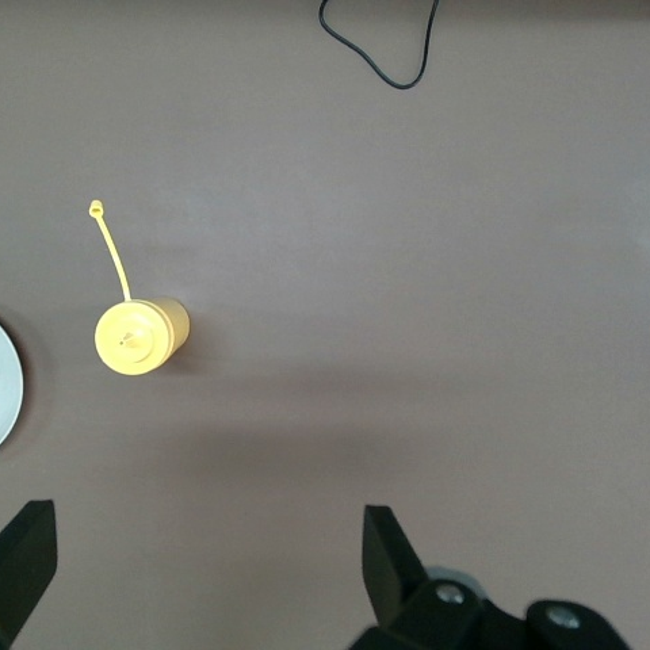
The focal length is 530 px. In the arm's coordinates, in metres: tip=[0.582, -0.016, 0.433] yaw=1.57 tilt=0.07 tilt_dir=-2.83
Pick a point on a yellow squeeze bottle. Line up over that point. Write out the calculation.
Yellow squeeze bottle: pixel (138, 335)
Spot straight below the gripper: (244, 361)
Gap right in the image: about -0.080 m
Gap up in the image: about 0.042 m
Image right, in the arm's axes = (cos(yaw), sin(yaw)) = (cos(1.57), sin(1.57)) = (0.001, 1.000)
Image up, in the arm's axes = (-sin(yaw), cos(yaw)) = (-1.000, 0.001)
Move = gap right * image right + gap up * image up = -0.080 * (0.001, 1.000) + 0.042 * (-1.000, 0.001) = (-0.042, -0.080) m
New position = tip + move = (0.582, -0.016) + (-0.042, -0.080) = (0.540, -0.096) m
Distance to move = sqrt((-0.042)^2 + (-0.080)^2) = 0.090 m
Lined up to begin with (within 0.02 m)? 0.090 >= 0.02, so no
